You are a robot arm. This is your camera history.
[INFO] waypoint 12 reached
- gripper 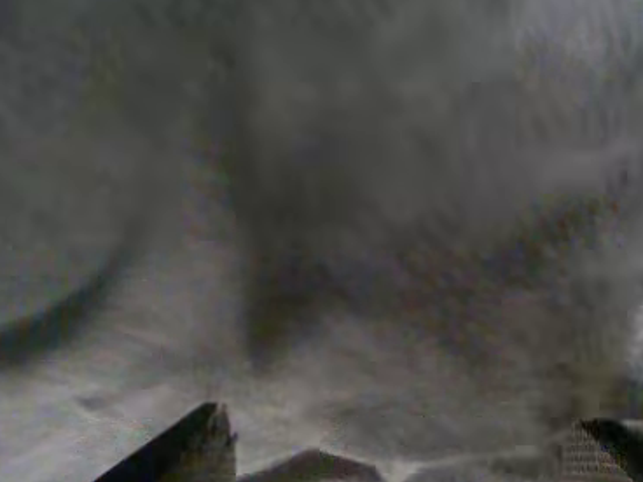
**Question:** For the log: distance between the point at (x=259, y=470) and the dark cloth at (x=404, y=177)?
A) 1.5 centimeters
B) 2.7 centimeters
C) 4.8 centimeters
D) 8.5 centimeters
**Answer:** D)

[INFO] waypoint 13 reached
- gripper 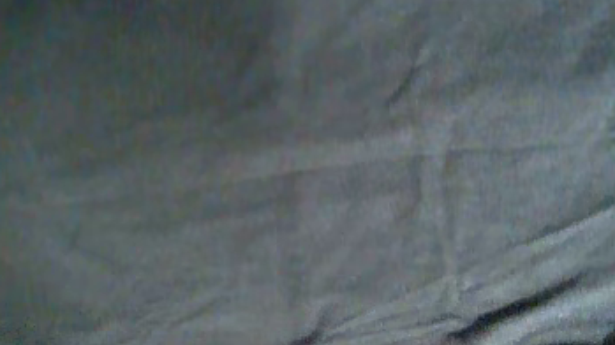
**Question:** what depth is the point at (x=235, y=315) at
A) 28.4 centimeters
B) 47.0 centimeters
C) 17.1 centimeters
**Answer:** A)

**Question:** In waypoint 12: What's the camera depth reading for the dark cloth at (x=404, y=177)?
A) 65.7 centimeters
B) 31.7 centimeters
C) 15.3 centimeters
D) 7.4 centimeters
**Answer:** D)

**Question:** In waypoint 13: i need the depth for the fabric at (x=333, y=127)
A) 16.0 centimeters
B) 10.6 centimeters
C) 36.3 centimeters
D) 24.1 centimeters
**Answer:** D)

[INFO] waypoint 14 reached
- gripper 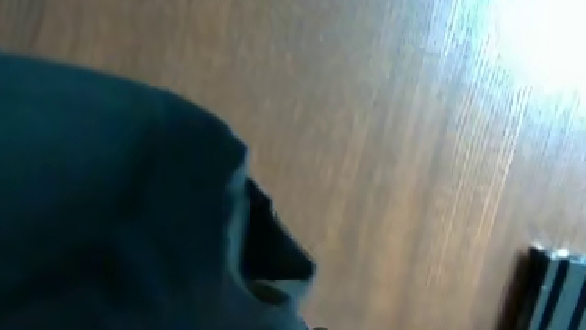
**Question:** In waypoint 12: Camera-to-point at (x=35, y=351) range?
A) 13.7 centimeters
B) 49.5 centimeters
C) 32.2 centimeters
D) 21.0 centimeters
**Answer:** A)

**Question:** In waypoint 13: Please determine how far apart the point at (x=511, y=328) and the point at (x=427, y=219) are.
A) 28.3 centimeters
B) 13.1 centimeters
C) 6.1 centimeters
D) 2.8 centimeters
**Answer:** C)

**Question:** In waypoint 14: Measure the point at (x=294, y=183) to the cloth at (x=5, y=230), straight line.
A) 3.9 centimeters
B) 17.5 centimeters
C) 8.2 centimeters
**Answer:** B)

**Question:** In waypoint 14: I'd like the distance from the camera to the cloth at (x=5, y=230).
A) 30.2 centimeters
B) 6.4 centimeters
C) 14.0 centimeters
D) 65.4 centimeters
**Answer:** A)

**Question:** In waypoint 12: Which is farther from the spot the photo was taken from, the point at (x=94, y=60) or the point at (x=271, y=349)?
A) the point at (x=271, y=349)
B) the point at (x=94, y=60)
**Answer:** A)

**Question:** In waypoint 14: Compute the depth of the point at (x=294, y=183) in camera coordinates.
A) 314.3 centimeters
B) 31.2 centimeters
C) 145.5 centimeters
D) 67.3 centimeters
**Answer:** B)

